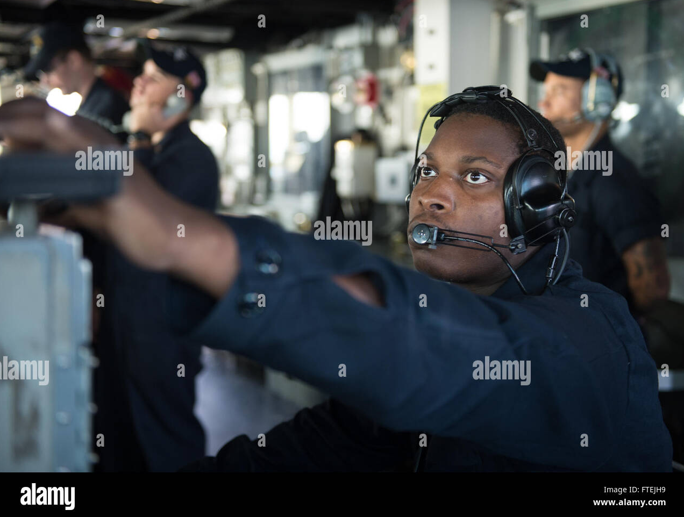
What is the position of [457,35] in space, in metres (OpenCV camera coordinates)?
(0.64, -1.24, 3.86)

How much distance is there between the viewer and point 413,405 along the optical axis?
594 mm

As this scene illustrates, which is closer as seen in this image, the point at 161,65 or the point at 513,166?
the point at 513,166

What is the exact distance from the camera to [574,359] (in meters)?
0.73

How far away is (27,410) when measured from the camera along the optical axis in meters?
0.44

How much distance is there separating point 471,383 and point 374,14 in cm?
553

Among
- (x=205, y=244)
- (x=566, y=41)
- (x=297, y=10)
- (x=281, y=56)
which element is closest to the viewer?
(x=205, y=244)

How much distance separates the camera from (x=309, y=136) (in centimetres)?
696

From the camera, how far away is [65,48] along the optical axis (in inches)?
128

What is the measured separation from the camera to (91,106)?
3109mm

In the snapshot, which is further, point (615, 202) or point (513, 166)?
point (615, 202)

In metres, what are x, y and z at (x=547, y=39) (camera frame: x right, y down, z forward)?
(1.20, -1.28, 4.06)

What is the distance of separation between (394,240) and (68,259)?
4.14m

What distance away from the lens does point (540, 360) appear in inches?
27.2

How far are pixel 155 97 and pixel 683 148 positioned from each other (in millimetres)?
2481

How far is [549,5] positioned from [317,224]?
1.87 meters

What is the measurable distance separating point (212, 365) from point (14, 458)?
499 cm

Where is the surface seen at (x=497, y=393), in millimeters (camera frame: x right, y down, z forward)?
(145, 126, 653)

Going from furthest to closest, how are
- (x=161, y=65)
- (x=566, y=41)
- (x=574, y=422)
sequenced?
(x=566, y=41) → (x=161, y=65) → (x=574, y=422)

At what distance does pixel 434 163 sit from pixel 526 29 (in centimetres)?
331

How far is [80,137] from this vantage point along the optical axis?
1.56ft

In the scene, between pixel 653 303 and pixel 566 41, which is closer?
pixel 653 303

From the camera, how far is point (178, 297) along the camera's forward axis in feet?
1.69
